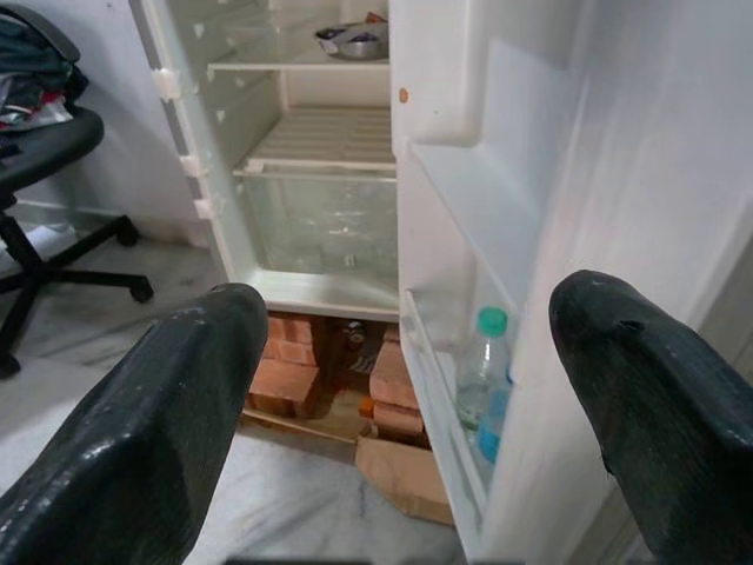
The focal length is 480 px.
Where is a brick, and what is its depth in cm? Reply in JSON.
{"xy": [284, 387], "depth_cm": 97.1}
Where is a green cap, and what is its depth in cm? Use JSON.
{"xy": [490, 330], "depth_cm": 46.8}
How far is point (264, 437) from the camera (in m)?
0.96
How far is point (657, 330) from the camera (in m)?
0.07
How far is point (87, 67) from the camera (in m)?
1.20
